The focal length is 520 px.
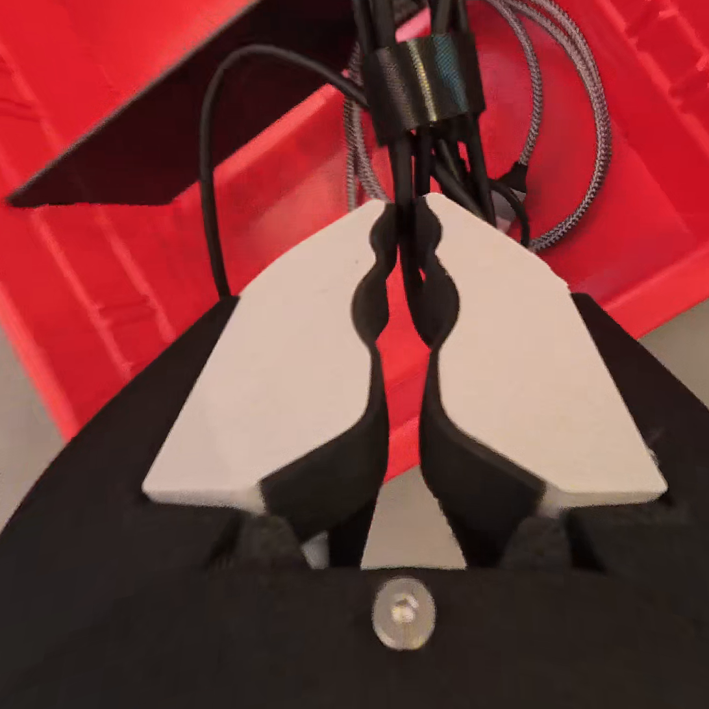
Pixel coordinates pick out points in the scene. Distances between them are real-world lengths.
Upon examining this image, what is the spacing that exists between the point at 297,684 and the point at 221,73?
158mm

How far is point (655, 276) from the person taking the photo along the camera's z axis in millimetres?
155

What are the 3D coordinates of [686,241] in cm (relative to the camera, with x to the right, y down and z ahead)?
(12.1, -4.2, 17.3)

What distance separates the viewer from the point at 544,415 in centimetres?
7.3

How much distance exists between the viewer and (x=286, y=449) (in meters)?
0.073

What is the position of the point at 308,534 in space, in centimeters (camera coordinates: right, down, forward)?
(-0.5, 2.2, 7.8)

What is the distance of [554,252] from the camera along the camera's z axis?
20.7 centimetres

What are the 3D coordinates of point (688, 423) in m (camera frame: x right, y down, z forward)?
(0.046, 0.009, 0.070)

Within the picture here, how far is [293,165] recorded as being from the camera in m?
0.233

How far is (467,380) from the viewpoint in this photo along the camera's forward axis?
3.07 inches

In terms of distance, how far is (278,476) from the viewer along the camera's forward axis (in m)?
0.070

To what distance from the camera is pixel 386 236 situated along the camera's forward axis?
11.7 centimetres

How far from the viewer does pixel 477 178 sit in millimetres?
128
